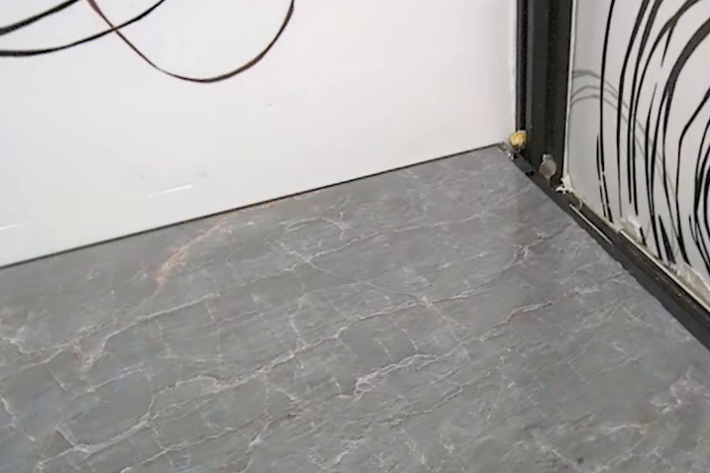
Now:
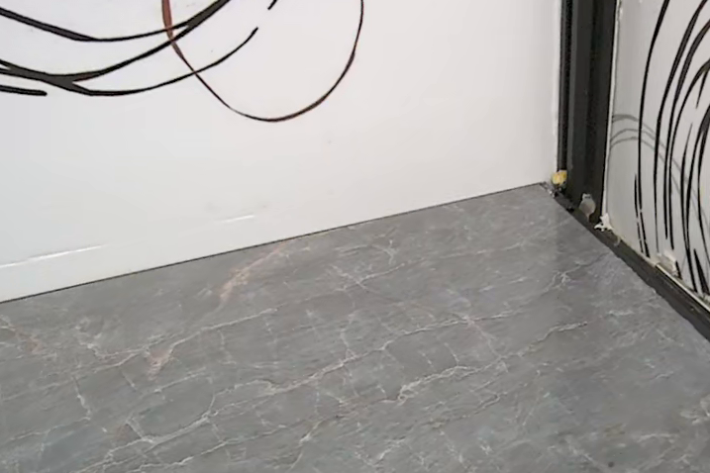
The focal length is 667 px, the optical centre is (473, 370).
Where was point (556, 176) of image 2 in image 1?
[514, 137]
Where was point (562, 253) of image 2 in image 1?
[524, 225]
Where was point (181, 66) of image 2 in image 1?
[98, 22]
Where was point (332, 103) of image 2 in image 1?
[271, 61]
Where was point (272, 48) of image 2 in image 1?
[201, 1]
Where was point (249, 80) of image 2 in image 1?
[176, 37]
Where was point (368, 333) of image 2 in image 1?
[320, 319]
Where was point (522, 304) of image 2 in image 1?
[483, 282]
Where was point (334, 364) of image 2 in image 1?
[283, 355]
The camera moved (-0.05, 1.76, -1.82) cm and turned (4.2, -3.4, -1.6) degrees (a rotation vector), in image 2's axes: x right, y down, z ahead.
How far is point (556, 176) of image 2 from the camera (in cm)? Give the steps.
Match in image 1: (514, 137)
Lens distortion: small, but non-square pixels can throw off triangulation
Depth ~ 53.0 cm
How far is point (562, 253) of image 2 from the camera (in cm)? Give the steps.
Match in image 1: (524, 225)
Lens distortion: small, but non-square pixels can throw off triangulation
Depth ~ 41.6 cm
